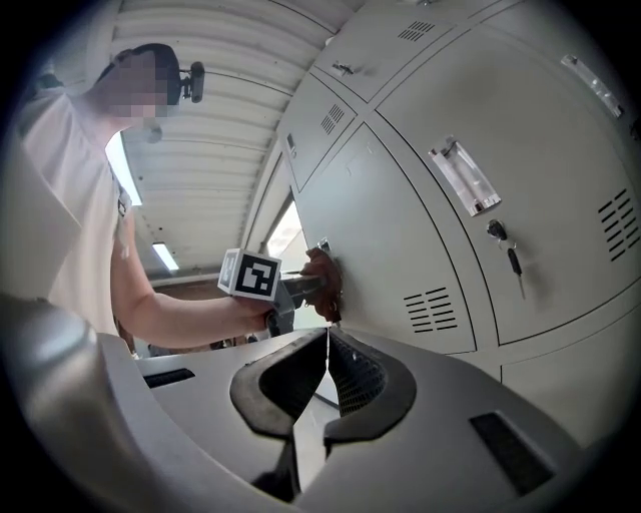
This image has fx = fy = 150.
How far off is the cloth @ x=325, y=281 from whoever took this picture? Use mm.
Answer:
Roughly 296 mm.
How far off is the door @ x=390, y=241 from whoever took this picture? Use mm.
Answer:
Roughly 225 mm.
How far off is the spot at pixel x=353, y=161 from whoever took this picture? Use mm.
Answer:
Roughly 265 mm.
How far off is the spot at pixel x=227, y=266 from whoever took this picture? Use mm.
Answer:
Roughly 202 mm.
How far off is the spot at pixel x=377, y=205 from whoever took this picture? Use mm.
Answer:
Roughly 237 mm.
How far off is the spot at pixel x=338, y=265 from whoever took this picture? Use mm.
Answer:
Roughly 323 mm.
